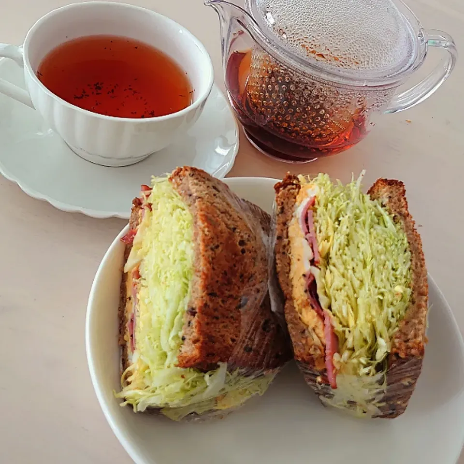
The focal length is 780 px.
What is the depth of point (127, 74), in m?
0.447
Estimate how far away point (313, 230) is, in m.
0.385
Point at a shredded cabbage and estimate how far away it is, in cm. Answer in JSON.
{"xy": [168, 320], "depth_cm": 35.1}
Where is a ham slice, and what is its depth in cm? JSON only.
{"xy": [313, 292], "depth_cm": 37.2}
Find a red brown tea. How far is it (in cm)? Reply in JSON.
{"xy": [115, 77], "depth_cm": 44.4}
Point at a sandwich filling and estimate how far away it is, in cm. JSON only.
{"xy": [348, 285], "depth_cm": 36.8}
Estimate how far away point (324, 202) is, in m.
0.391
